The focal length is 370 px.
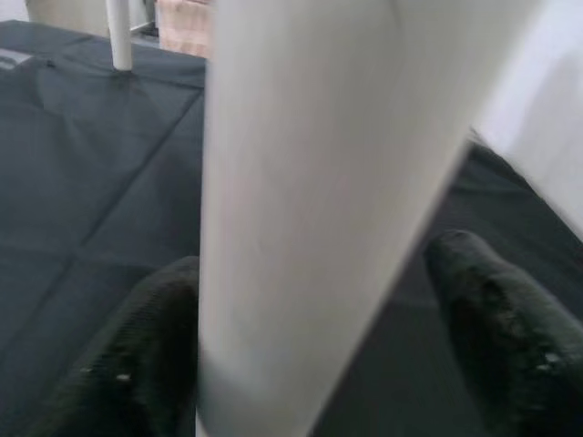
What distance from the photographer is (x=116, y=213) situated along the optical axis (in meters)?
0.247

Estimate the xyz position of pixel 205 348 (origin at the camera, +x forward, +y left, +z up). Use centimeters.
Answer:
(7.3, 1.7, -2.7)

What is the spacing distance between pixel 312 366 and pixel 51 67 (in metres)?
0.534

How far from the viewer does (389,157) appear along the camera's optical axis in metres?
0.061

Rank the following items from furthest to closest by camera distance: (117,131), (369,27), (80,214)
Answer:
1. (117,131)
2. (80,214)
3. (369,27)

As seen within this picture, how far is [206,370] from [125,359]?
0.019 metres

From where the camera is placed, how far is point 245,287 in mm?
62

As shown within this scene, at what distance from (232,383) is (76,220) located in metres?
0.206

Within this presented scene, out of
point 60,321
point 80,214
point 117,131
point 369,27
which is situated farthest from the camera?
point 117,131

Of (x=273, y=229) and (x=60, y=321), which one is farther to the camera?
(x=60, y=321)

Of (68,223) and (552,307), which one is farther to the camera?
(68,223)

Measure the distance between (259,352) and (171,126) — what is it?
1.214 feet

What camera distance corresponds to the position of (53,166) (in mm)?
281

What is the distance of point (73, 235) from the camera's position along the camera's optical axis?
8.70 inches

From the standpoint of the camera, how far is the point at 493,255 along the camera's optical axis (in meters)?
0.077

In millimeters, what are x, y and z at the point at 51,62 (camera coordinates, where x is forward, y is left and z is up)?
(473, 309, 196)

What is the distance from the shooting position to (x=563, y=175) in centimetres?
48.8

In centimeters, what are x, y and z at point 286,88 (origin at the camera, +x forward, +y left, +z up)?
(5.6, 0.1, 1.9)

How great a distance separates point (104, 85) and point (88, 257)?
1.050 feet

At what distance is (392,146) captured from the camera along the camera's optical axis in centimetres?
6.0

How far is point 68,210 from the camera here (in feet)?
0.785

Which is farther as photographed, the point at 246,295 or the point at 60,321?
the point at 60,321
